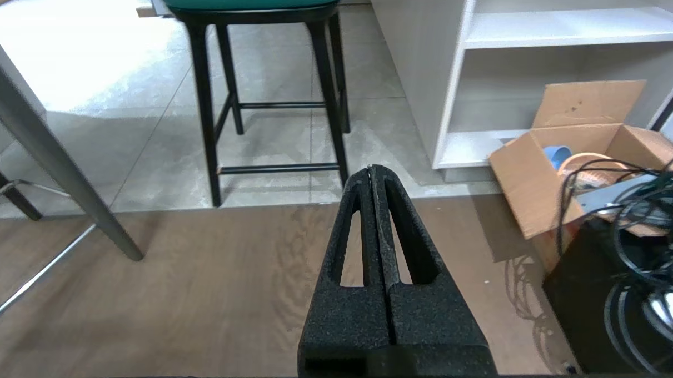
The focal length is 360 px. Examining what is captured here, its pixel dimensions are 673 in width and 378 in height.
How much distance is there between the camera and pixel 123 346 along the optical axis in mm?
786

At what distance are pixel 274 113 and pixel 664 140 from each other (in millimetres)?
1223

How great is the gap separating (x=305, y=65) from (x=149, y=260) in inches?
46.37

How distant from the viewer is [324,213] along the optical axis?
104.3 centimetres

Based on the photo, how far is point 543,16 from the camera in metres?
0.87

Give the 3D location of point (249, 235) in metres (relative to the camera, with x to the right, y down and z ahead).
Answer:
(-0.239, 0.129, 0.994)

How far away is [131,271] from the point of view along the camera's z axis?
92.2 centimetres

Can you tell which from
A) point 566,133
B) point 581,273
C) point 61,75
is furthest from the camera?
point 61,75

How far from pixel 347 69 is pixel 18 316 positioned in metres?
1.46

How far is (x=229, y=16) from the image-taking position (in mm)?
705

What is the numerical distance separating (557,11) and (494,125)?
34.6 cm

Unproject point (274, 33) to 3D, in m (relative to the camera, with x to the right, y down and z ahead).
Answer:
(-0.353, -0.882, 2.039)

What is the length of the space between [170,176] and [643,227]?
1231 millimetres

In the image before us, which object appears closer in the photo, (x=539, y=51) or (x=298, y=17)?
(x=298, y=17)

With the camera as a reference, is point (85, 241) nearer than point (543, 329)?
No

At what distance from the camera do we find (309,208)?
106.0cm

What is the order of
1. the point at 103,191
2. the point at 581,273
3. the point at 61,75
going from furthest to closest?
the point at 61,75
the point at 103,191
the point at 581,273

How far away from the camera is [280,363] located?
2.441 ft

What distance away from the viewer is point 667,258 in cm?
57.9

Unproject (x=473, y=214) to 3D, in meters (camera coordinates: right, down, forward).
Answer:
(0.394, 0.074, 1.024)

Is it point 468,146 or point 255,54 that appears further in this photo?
point 255,54

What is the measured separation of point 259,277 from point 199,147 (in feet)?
2.03

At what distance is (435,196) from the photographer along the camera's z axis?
1.08 m
